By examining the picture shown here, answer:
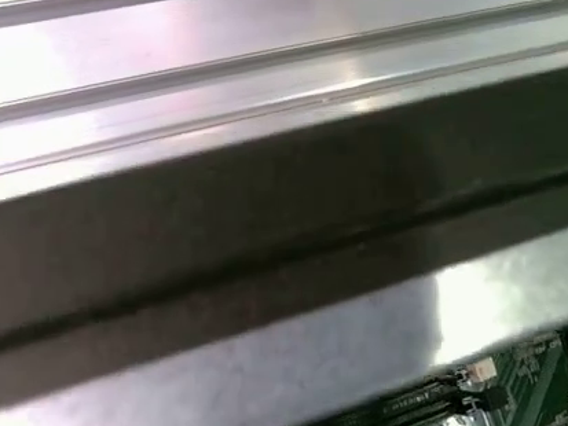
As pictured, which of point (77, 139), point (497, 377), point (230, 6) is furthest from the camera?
point (230, 6)

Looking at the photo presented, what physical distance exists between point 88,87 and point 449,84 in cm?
14.5

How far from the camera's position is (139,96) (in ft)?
0.713

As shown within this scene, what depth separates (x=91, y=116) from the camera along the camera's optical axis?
21.3 centimetres

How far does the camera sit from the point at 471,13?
0.242 meters

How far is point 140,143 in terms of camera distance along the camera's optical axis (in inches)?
8.35

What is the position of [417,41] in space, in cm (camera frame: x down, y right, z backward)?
(-7.4, 5.8, -23.6)

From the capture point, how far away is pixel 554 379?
187 millimetres

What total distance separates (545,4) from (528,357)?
0.164 m

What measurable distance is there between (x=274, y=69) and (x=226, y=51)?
20mm

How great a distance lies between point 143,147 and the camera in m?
0.212

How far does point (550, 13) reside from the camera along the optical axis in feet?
0.808

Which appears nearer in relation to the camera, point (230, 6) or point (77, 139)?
point (77, 139)

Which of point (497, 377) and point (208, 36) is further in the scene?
point (208, 36)

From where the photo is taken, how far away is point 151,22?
225 mm

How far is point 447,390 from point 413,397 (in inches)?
0.49

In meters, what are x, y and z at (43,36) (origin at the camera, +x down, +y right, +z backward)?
(-0.067, -0.091, -0.219)

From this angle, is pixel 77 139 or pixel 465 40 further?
pixel 465 40

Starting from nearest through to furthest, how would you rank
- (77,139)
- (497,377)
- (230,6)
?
(497,377), (77,139), (230,6)

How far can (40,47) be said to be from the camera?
0.714ft

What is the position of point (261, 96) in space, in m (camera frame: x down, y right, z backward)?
(-0.046, -0.008, -0.222)

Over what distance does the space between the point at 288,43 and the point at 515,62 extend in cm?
10.1

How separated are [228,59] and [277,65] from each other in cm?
1.9
